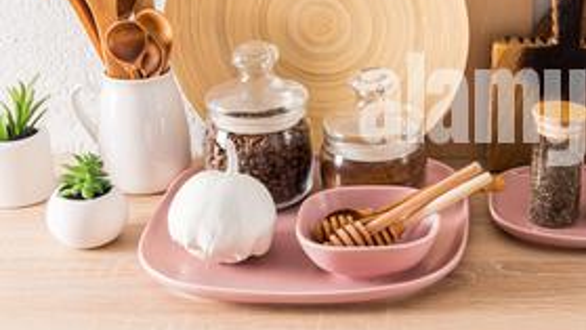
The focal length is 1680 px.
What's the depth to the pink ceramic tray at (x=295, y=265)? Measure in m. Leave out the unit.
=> 1.32
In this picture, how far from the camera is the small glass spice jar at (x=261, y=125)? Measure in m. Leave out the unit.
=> 1.36
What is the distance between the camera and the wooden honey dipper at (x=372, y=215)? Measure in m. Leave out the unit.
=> 1.32
